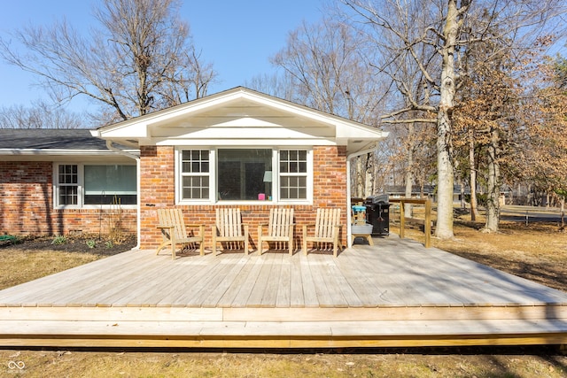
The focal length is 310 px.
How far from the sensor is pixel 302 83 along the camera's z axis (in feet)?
77.2

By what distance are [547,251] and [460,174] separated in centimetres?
1448

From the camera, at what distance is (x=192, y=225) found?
6.34 m

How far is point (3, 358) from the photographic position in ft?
10.5

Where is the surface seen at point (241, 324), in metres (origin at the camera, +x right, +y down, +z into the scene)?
(-0.44, 1.40, 3.19)

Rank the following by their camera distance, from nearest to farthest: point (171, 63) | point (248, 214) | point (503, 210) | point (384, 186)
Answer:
1. point (248, 214)
2. point (171, 63)
3. point (503, 210)
4. point (384, 186)

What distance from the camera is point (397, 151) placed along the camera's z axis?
43.4ft

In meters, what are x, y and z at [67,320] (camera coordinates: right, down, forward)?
(-2.29, 1.39, 3.26)

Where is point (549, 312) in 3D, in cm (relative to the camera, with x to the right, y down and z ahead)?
(286, 133, 330)

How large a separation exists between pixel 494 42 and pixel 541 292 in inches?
459

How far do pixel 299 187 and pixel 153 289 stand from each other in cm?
351

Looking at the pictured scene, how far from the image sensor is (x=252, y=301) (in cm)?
330

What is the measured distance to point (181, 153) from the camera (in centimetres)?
639

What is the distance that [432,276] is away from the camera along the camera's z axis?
433 centimetres

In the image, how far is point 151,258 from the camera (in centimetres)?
559

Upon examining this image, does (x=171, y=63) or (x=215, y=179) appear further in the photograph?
(x=171, y=63)

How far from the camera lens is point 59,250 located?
788 centimetres

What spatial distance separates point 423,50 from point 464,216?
12.7 meters

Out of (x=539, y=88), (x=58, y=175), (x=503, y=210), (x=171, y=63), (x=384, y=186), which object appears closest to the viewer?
(x=58, y=175)

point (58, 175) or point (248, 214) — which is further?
point (58, 175)

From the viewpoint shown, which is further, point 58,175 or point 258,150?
point 58,175

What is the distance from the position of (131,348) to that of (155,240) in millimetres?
3232

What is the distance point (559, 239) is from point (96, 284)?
593 inches
